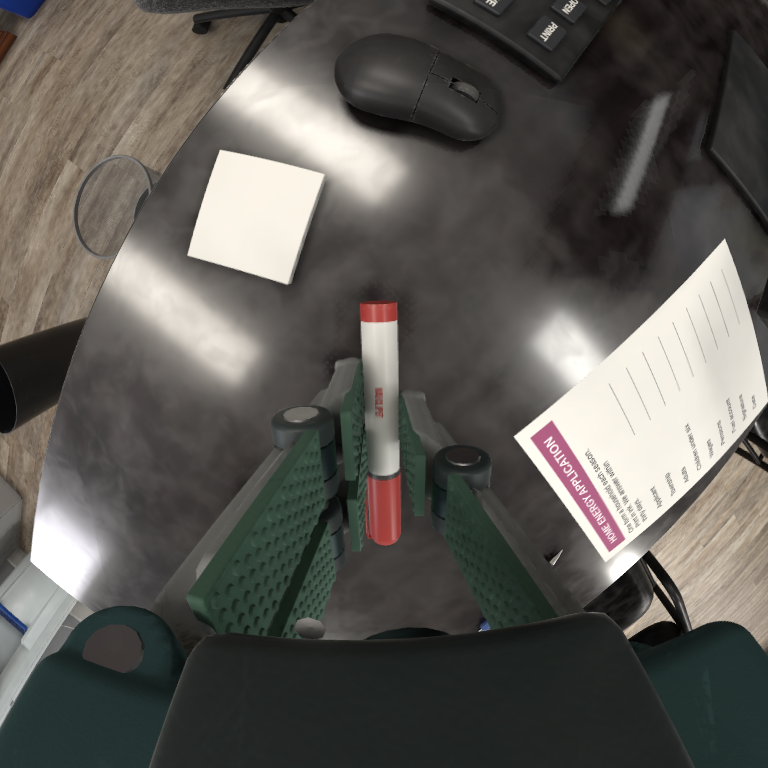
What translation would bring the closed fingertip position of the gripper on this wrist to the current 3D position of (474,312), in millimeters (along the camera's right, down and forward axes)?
(63, -72, 83)

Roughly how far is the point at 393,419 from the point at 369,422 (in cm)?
1.2

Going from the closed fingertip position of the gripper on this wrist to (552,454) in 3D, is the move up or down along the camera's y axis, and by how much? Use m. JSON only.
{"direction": "down", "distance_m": 0.036}

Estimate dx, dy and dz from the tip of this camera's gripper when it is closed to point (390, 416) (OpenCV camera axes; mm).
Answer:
(4, -7, 10)

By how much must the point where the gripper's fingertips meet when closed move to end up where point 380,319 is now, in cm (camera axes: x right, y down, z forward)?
(-0.1, -5.1, -0.6)

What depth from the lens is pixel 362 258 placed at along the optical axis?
0.801 feet

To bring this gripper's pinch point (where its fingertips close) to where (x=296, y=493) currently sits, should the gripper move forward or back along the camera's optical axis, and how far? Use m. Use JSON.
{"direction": "back", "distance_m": 0.083}

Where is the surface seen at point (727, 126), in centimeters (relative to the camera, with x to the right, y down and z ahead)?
(31.5, -23.6, 19.3)

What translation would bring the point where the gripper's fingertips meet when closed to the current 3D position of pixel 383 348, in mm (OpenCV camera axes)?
(0, -39, -2)

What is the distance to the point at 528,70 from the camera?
20.0 centimetres

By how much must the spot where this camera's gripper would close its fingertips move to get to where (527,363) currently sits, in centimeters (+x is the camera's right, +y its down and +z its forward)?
(10.6, -3.8, 9.6)

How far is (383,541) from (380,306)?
0.130 m

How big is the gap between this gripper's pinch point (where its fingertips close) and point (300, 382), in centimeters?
11.5

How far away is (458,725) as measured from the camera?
0.015 meters

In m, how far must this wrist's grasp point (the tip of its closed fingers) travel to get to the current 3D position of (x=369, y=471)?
0.033

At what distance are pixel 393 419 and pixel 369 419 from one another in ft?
0.038

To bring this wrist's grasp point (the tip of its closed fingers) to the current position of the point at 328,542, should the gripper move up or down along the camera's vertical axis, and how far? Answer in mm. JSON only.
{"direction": "down", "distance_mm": 29}

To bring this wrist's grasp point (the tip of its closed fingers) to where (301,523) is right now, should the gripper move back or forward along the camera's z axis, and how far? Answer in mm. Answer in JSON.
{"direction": "back", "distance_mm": 80}

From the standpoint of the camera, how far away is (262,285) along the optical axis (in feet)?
0.811

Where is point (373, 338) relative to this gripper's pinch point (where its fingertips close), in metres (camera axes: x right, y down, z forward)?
(-0.004, -0.043, -0.003)
